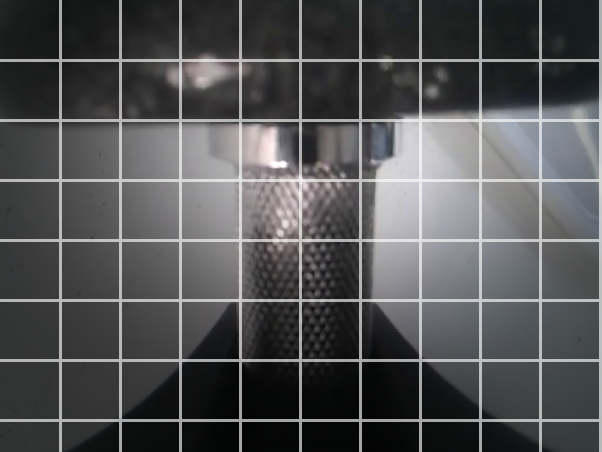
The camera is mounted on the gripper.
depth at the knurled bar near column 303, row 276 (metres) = 0.082
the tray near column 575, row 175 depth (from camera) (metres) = 0.228
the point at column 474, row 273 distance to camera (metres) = 0.209
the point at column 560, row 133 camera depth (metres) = 0.226
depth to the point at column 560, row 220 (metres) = 0.224
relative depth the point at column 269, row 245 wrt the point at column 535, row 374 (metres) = -0.137
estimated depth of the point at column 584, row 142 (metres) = 0.232
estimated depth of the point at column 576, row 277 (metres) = 0.230
